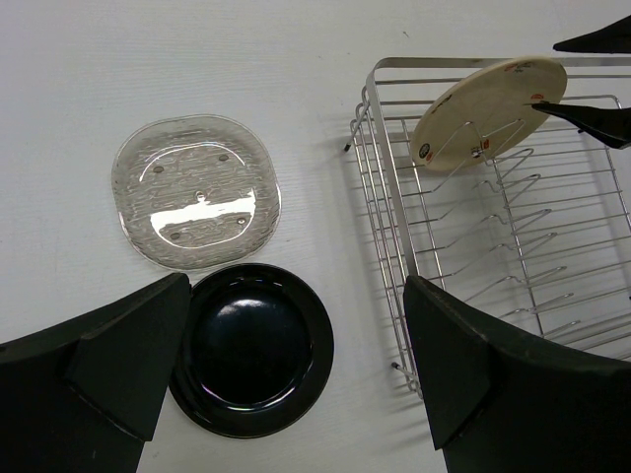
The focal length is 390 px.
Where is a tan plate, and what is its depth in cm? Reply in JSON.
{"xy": [489, 101], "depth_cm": 37.0}
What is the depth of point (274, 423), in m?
0.339
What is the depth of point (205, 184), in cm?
37.4
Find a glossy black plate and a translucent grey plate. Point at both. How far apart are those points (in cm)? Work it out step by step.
Glossy black plate: at (254, 359), depth: about 34.8 cm
Translucent grey plate: at (195, 187), depth: about 37.1 cm
Offset in the image plane: about 16.9 cm
Depth offset = 37.1 - 34.8 = 2.3 cm
Total distance = sqrt(offset in the image plane^2 + depth offset^2) = sqrt(16.9^2 + 2.3^2) = 17.1 cm
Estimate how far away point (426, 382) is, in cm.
12.0
